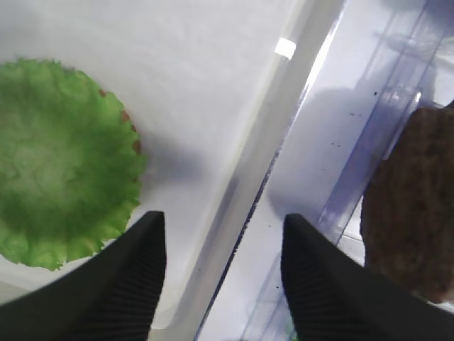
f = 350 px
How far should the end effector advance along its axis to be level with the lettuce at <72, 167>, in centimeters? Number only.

7.0

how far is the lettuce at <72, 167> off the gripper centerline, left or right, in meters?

0.084 left

